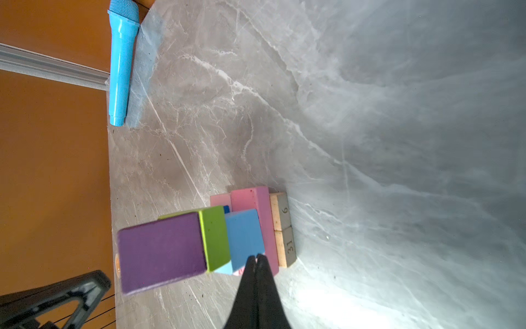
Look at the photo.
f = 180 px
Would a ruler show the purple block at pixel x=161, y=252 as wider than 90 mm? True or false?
False.

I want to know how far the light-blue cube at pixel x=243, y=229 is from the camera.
11.8 cm.

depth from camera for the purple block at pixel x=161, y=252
9.4 cm.

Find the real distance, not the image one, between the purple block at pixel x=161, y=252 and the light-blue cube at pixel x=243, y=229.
4.7 cm.

